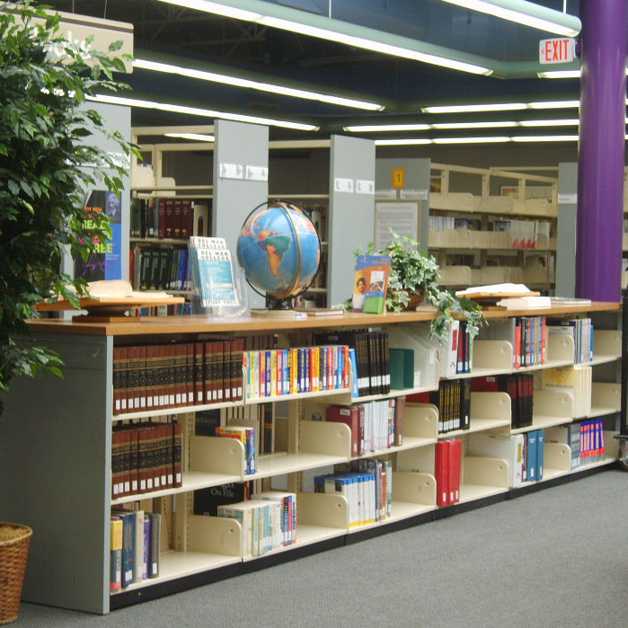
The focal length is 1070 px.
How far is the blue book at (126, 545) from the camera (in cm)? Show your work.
Endpoints: (124, 511), (131, 584)
Actual size: about 29.4 cm
Apparent size = sqrt((131 - 124)^2 + (584 - 511)^2) = 73 px
Distance from the camera = focal length * actual size / apparent size = 1070 * 29.4 / 73 = 430.9 cm
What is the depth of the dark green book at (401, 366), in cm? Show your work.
Endpoints: (401, 348), (401, 390)
Actual size: about 23.3 cm
Apparent size = 390 - 348 = 42 px
Distance from the camera = focal length * actual size / apparent size = 1070 * 23.3 / 42 = 593.6 cm
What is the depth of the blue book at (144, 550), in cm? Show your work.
Endpoints: (142, 510), (144, 579)
Actual size: about 28.5 cm
Apparent size = sqrt((144 - 142)^2 + (579 - 510)^2) = 69 px
Distance from the camera = focal length * actual size / apparent size = 1070 * 28.5 / 69 = 442.0 cm
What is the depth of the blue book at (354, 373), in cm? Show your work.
Endpoints: (352, 348), (356, 397)
Actual size: about 25.7 cm
Apparent size = sqrt((356 - 352)^2 + (397 - 348)^2) = 49 px
Distance from the camera = focal length * actual size / apparent size = 1070 * 25.7 / 49 = 561.2 cm
